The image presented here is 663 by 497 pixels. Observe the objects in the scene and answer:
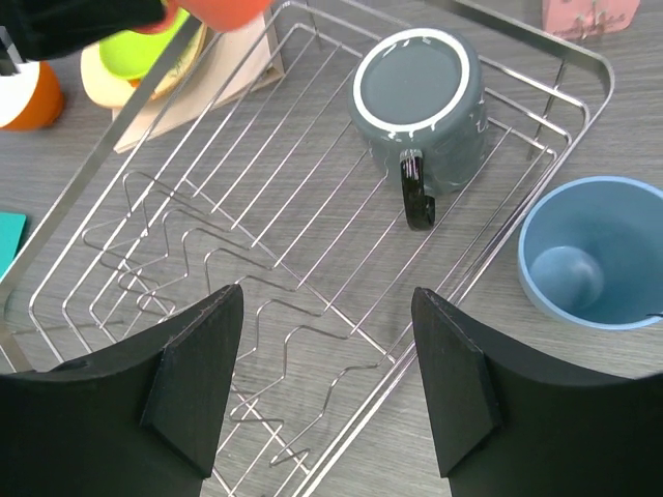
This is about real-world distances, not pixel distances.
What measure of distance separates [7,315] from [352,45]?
51.6 cm

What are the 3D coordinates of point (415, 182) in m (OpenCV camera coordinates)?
(0.052, -0.041, 0.253)

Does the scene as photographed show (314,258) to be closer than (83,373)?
No

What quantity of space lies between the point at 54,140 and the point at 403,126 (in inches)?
20.24

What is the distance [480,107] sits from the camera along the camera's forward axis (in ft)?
0.82

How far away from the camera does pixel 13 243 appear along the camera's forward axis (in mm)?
506

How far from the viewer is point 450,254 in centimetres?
32.6

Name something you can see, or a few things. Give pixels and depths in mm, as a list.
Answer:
- light blue mug (591,254): 288 mm
- rack (258,258): 388 mm
- grey mug (420,93): 242 mm

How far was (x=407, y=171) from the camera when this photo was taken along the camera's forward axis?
0.25 m

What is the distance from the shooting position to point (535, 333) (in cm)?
29.3

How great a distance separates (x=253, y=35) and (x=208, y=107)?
0.315 ft

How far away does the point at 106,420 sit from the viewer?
61mm

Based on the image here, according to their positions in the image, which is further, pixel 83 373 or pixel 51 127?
pixel 51 127

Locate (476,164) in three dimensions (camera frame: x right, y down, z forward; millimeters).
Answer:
(104, -61, 294)

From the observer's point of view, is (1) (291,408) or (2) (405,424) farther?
(1) (291,408)

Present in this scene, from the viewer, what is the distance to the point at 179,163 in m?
0.45

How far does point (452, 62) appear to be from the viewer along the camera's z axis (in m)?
0.24

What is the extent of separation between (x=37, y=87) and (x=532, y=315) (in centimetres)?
60.0
